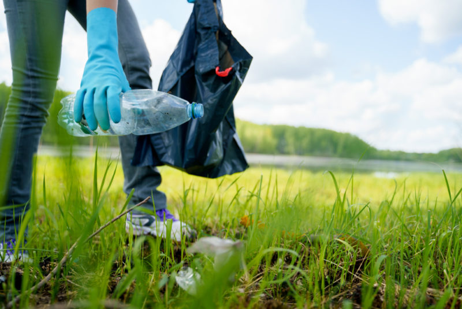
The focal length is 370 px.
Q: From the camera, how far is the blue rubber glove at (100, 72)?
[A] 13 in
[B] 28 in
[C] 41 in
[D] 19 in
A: B
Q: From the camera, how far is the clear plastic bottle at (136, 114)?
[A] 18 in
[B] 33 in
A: B
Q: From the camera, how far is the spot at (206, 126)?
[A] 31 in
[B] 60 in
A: A
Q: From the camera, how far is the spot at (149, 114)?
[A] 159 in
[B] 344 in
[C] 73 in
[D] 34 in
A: D
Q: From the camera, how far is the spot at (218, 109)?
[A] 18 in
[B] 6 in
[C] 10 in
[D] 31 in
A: D
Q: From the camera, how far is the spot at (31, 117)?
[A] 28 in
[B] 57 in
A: A
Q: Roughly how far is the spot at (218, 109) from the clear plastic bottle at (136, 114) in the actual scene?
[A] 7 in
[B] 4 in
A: A
